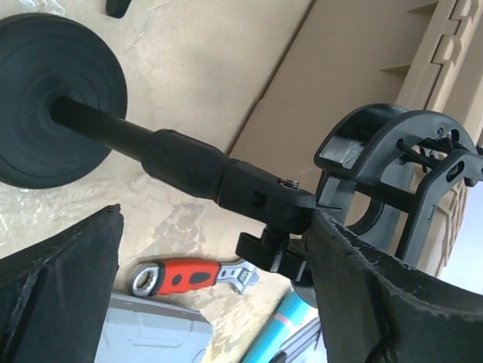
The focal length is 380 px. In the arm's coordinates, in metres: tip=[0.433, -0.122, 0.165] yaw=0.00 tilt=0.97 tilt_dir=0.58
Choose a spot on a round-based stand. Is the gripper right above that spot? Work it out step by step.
Round-based stand: pixel (36, 60)
Spot straight below the gripper: (33, 134)
Gap right in the image ≈ 0.009 m
Gap up in the image ≈ 0.044 m
Image right, in the arm's axes = (cos(yaw), sin(yaw)) = (cos(0.00), sin(0.00)) = (1.000, 0.000)
Image up, in the arm's axes = (-sin(yaw), cos(yaw)) = (0.000, 1.000)
Move = gap right × image right + gap up × image up = 0.009 × (1.000, 0.000) + 0.044 × (0.000, 1.000) = (0.009, 0.044) m
Goal = tip + move = (0.433, -0.122) + (0.009, 0.044) = (0.442, -0.078) m
Distance to move = √(0.009² + 0.044²) = 0.045 m
Lined up (within 0.02 m)? 0.045 ≥ 0.02, so no
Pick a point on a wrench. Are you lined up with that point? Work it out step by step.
Wrench: pixel (175, 276)
Spot straight below the gripper: (33, 134)
Gap right in the image ≈ 0.111 m
Gap up in the image ≈ -0.178 m
Image right, in the arm's axes = (cos(yaw), sin(yaw)) = (cos(0.00), sin(0.00)) = (1.000, 0.000)
Image up, in the arm's axes = (-sin(yaw), cos(yaw)) = (0.000, 1.000)
Move = gap right × image right + gap up × image up = 0.111 × (1.000, 0.000) + (-0.178) × (0.000, 1.000) = (0.111, -0.178) m
Goal = tip + move = (0.433, -0.122) + (0.111, -0.178) = (0.544, -0.300) m
Distance to move = √(0.111² + (-0.178)²) = 0.210 m
Lined up (within 0.02 m)? 0.210 ≥ 0.02, so no
